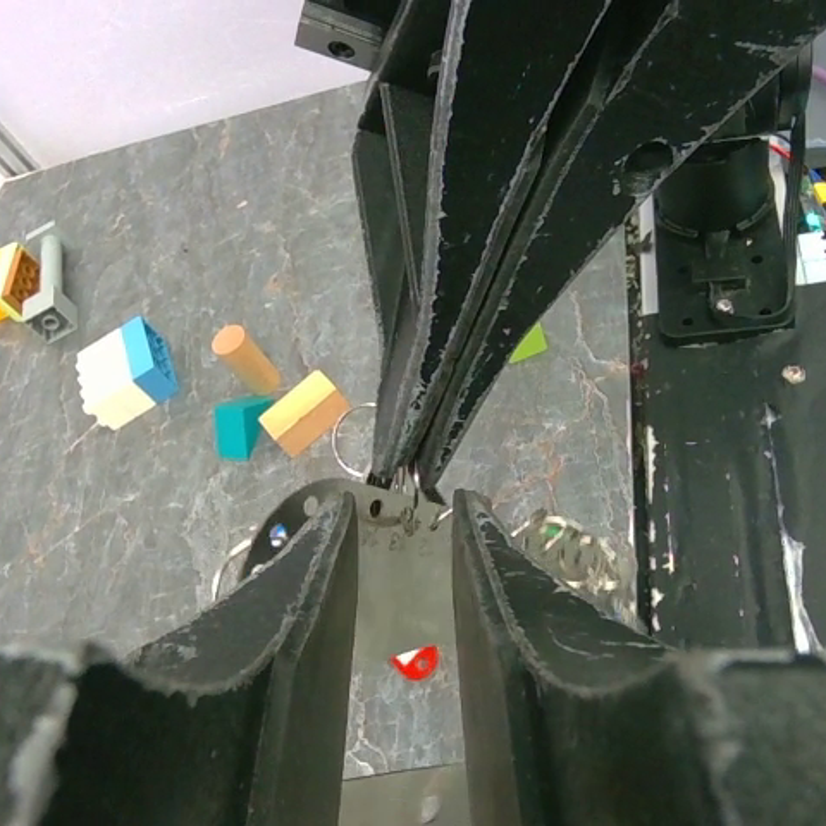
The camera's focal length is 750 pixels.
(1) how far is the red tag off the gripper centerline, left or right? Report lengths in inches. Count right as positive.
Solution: +0.1
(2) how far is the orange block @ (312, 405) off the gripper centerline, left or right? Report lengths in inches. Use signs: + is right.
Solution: -2.3
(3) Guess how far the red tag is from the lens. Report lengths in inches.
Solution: 14.5
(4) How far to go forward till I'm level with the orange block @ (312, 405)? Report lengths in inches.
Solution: 8.6
